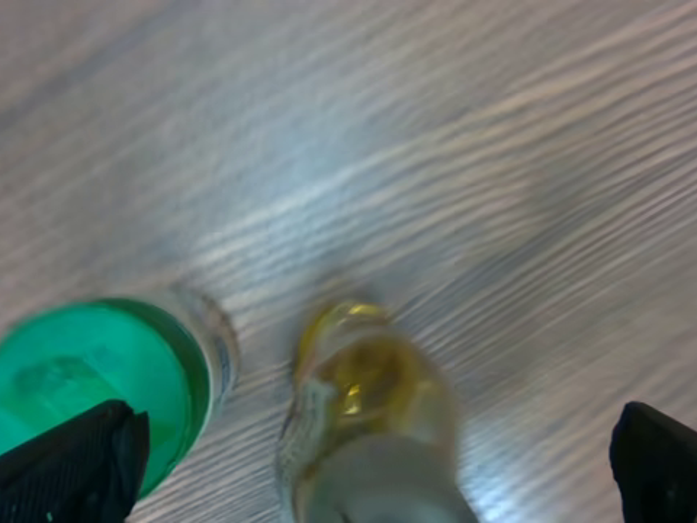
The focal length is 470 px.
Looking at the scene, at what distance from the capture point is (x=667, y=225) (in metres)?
0.243

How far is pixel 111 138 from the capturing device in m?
0.228

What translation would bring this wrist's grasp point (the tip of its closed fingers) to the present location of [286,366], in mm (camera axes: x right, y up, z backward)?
(-32, -18, -137)

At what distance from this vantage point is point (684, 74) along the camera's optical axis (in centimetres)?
24.4

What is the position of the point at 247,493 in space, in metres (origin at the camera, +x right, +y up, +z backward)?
(-0.049, -0.113, -0.230)

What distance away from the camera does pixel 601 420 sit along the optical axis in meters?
0.240

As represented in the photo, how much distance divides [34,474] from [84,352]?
86mm

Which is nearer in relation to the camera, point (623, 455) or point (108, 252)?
point (623, 455)

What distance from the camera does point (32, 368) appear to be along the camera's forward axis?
0.476ft

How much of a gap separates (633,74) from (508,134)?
0.251 feet

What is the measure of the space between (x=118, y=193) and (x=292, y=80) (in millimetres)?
100

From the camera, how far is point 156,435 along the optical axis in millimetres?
147

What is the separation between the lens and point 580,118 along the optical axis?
0.791 feet

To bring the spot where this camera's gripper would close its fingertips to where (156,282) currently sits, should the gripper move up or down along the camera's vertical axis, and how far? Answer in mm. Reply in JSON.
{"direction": "up", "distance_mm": 24}

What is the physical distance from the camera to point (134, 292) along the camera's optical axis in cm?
22.8

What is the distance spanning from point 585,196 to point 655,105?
0.063 metres

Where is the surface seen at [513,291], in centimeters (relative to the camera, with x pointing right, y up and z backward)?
(8.4, -1.5, -23.8)

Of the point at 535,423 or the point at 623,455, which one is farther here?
the point at 535,423

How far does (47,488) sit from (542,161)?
23.8 centimetres

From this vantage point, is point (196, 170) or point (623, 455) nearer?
point (623, 455)

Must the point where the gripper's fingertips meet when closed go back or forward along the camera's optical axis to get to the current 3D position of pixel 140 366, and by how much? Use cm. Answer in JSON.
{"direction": "forward", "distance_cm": 5.2}

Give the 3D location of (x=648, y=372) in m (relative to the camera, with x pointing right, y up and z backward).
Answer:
(0.158, -0.059, -0.242)

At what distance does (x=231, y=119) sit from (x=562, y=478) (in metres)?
0.247

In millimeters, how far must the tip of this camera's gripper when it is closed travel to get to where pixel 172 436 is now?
80

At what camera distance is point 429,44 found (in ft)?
0.779
